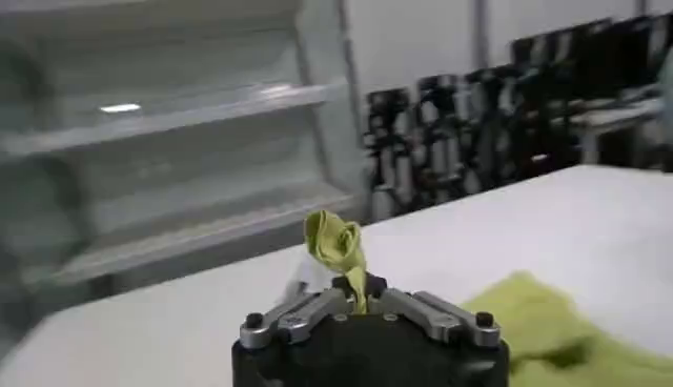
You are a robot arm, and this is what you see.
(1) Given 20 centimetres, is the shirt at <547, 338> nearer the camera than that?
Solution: no
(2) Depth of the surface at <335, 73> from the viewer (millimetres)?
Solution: 1086 millimetres
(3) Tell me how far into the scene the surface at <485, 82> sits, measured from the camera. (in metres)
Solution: 1.499 metres
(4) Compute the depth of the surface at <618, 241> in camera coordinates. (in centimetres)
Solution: 49.2 centimetres
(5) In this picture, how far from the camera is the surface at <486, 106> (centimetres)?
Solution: 154.1 centimetres
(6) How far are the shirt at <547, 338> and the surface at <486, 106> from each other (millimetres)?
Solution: 1415 millimetres
